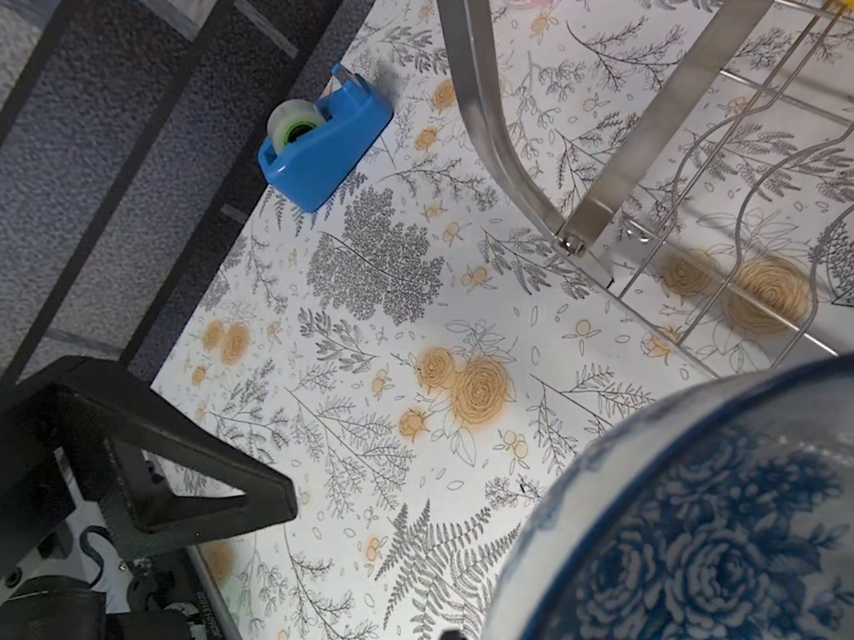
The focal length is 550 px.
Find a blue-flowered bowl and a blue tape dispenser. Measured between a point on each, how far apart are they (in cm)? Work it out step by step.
Blue-flowered bowl: pixel (797, 589), depth ≈ 13.2 cm
Blue tape dispenser: pixel (323, 136), depth ≈ 46.5 cm
Gap across the image ≈ 30.4 cm
Depth gap = 46.5 − 13.2 = 33.3 cm
Distance = √(gap across the image² + depth gap²) = √(30.4² + 33.3²) = 45.1 cm
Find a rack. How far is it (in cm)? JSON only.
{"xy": [639, 225], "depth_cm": 32.6}
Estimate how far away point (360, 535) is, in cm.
37.5
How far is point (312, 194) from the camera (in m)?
0.49
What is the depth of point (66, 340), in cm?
55.9
